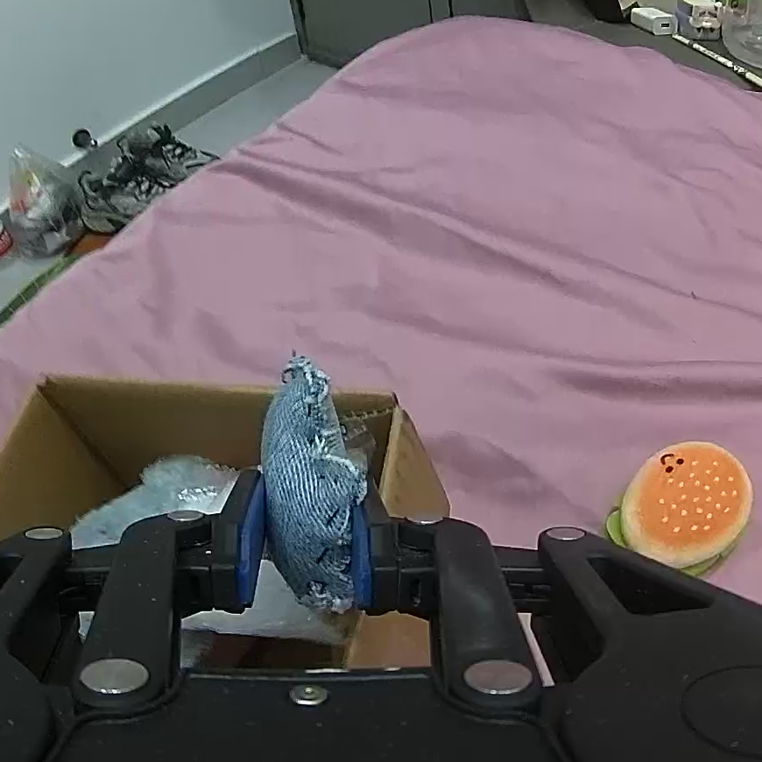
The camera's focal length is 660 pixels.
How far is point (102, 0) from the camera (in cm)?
115.9
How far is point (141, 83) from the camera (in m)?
1.323
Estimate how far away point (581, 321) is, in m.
0.304
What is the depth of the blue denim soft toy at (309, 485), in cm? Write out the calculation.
Actual size ≈ 2.0 cm
Edge pixels: (263, 487), (367, 483)
Size in the image = √((367 - 263)² + (487 - 483)²) = 104 px
Distance from the camera = focal length · actual size / size in the image = 660 · 2.0 / 104 = 12.7 cm
